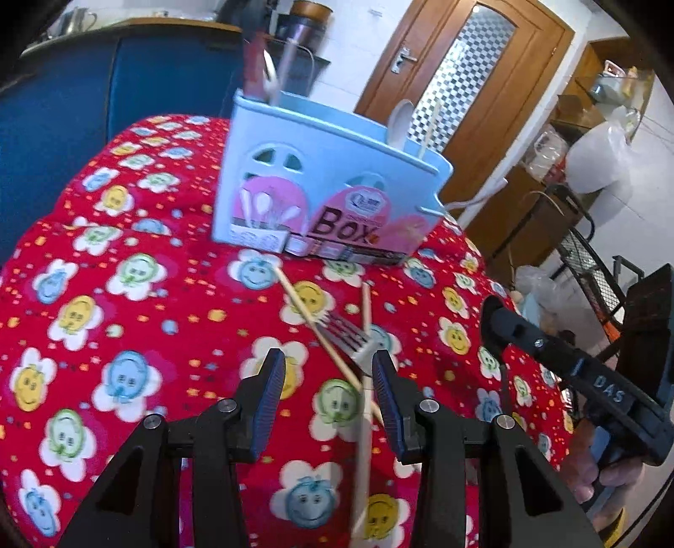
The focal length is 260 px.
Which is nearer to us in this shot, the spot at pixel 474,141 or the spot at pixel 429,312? the spot at pixel 429,312
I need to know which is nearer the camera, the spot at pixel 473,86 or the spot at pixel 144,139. the spot at pixel 144,139
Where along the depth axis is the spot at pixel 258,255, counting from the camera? 18.9 centimeters
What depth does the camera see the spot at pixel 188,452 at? 6.1 centimeters
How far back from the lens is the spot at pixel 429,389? 16.8 centimeters
